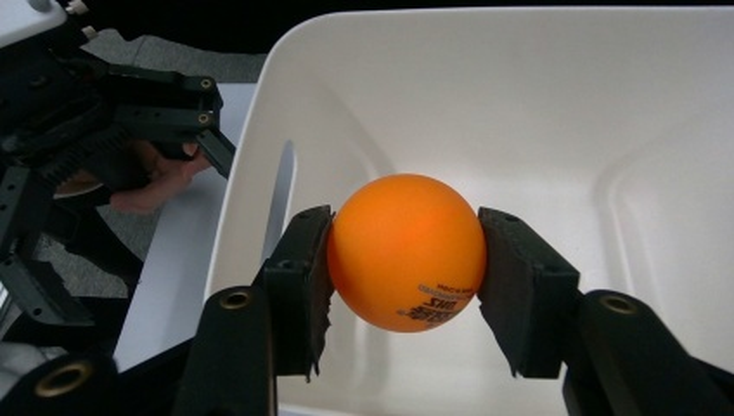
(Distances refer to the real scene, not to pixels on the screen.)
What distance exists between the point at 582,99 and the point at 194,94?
0.765 feet

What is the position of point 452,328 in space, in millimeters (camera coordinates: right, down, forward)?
(60, 84, 261)

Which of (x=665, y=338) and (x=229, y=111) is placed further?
(x=229, y=111)

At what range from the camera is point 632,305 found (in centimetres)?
6.5

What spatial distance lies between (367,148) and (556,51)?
138 millimetres

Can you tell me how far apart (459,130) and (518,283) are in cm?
21.0

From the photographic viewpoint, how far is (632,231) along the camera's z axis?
28.0cm

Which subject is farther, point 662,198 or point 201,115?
point 662,198

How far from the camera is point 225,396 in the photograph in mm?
47

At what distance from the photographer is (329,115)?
24.1cm

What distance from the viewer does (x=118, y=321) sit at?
18.89 inches

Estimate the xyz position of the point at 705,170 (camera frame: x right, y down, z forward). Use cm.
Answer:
(21.2, -2.3, 23.4)

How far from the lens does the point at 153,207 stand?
264 millimetres

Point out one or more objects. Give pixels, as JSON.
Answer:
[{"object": "ball", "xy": [404, 253]}]

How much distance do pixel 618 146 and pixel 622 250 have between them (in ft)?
0.252

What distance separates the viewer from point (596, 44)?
200 millimetres

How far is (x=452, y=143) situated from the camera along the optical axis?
0.922 feet

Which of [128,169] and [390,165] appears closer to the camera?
[128,169]
